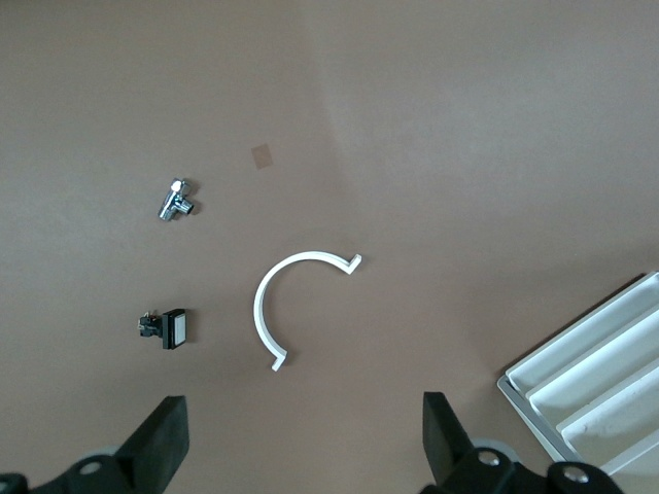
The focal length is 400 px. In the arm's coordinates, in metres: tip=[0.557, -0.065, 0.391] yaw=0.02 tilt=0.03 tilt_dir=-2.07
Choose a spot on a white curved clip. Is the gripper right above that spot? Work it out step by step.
White curved clip: pixel (333, 259)
Spot straight below the gripper: (330, 263)
Gap right in the image ≈ 0.004 m
Gap up in the image ≈ 0.006 m
Image right, in the arm's axes = (cos(yaw), sin(yaw)) = (cos(0.02), sin(0.02)) = (1.000, 0.020)
Image up, in the arm's axes = (-sin(yaw), cos(yaw)) = (-0.020, 1.000)
Move = gap right * image right + gap up * image up = 0.004 * (1.000, 0.020) + 0.006 * (-0.020, 1.000) = (0.004, 0.006) m
New position = tip + move = (0.557, -0.065) + (0.004, 0.006) = (0.561, -0.059) m
Distance to move = sqrt(0.004^2 + 0.006^2) = 0.007 m
Lined up (within 0.02 m)? 0.007 < 0.02, so yes
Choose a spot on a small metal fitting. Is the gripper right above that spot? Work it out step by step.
Small metal fitting: pixel (175, 203)
Spot straight below the gripper: (330, 263)
Gap right in the image ≈ -0.208 m
Gap up in the image ≈ 0.087 m
Image right, in the arm's axes = (cos(yaw), sin(yaw)) = (cos(0.02), sin(0.02)) = (1.000, 0.020)
Image up, in the arm's axes = (-sin(yaw), cos(yaw)) = (-0.020, 1.000)
Move = gap right * image right + gap up * image up = -0.208 * (1.000, 0.020) + 0.087 * (-0.020, 1.000) = (-0.210, 0.083) m
New position = tip + move = (0.557, -0.065) + (-0.210, 0.083) = (0.347, 0.018) m
Distance to move = sqrt((-0.210)^2 + 0.083^2) = 0.226 m
Lined up (within 0.02 m)? 0.226 >= 0.02, so no
